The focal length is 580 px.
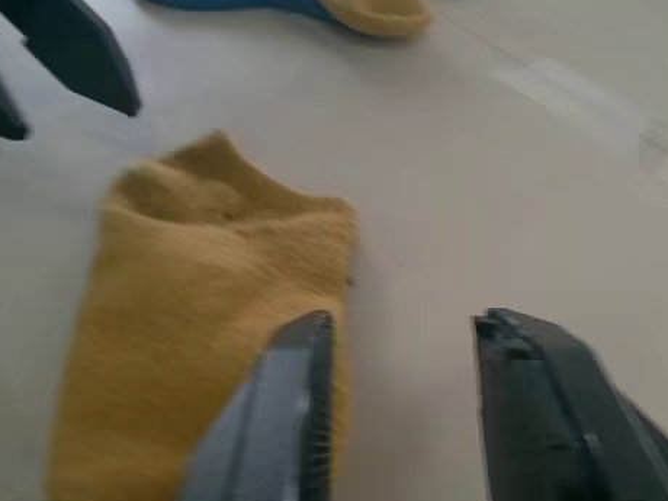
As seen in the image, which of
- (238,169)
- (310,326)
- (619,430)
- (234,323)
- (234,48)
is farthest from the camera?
(234,48)

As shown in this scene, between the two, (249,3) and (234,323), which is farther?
(249,3)

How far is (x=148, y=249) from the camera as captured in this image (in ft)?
0.618

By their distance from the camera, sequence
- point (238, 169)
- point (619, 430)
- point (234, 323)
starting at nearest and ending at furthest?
point (619, 430) → point (234, 323) → point (238, 169)

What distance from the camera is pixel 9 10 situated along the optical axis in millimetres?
220

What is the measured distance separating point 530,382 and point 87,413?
4.95 inches

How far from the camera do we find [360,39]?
36.3 cm

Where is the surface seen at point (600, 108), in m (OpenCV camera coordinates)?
(0.158, -0.085, 0.337)

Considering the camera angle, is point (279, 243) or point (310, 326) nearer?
point (310, 326)

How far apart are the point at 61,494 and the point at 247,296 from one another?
7.2cm

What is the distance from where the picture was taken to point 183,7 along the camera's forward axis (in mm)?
361

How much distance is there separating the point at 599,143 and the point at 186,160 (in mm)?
217

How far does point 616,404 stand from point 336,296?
0.427 ft

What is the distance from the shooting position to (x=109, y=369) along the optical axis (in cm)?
16.1

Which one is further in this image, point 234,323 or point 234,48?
point 234,48

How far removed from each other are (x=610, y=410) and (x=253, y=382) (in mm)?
43

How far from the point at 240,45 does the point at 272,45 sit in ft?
0.061

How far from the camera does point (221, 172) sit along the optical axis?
235mm

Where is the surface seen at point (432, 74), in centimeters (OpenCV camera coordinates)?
(5.8, -10.4, 34.1)

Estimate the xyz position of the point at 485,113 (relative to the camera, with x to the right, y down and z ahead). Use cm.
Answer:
(8.4, -7.5, 31.6)

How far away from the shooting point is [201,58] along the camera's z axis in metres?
0.322

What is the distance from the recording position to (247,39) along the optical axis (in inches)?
13.58

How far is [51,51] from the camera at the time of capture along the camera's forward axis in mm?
220
